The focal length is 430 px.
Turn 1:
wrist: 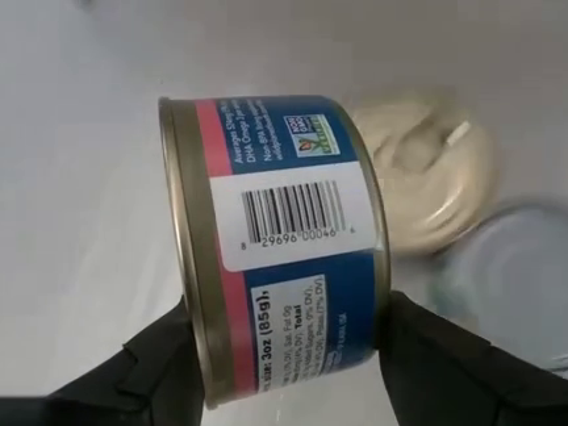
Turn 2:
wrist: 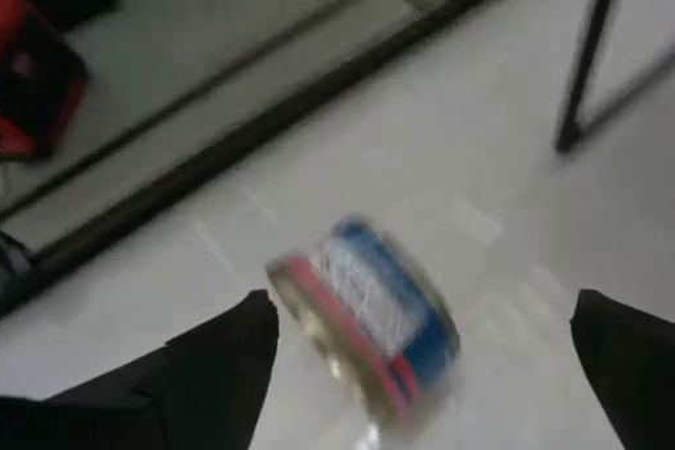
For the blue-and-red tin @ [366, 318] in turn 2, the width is 4.5 cm.
